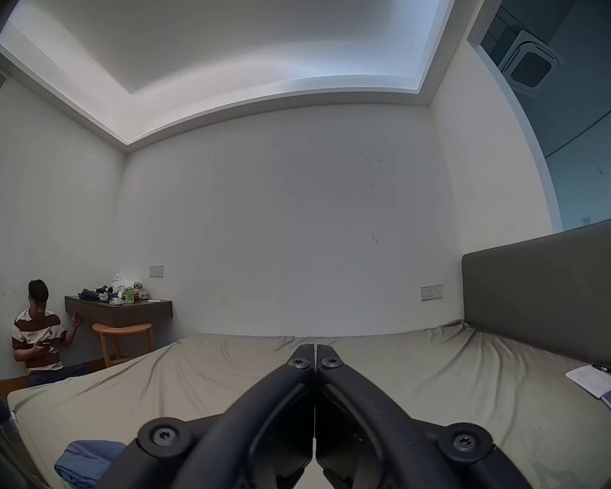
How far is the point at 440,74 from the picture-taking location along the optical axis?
1.164 m

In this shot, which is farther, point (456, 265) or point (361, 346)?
point (456, 265)

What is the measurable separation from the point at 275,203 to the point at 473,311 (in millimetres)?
1598

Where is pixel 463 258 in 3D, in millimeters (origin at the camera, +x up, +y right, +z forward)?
(-93, 1112, 1284)

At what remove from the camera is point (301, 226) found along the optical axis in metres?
1.548

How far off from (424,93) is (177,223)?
240.7 cm

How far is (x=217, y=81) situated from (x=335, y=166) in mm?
1529

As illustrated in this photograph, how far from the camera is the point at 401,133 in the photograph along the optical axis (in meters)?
1.565

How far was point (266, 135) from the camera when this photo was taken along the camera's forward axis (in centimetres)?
170.9

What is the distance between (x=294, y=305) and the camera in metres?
1.474

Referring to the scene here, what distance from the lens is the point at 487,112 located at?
85.2 cm

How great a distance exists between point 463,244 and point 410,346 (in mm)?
884

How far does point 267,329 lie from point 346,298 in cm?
60.2

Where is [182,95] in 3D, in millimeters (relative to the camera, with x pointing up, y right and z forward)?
(1586, -1334, 1776)

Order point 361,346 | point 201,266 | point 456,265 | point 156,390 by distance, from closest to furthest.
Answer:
1. point 156,390
2. point 361,346
3. point 456,265
4. point 201,266

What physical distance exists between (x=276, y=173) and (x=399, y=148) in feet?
3.257

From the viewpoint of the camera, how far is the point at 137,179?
186.4cm

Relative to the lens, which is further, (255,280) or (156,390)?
(255,280)

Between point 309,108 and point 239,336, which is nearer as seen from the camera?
point 239,336

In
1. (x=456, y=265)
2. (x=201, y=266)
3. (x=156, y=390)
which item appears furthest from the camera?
(x=201, y=266)

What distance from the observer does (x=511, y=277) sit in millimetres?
780

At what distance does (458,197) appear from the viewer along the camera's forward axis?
137.4 centimetres

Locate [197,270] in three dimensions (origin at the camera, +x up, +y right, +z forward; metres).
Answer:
(-0.202, -0.856, 1.606)
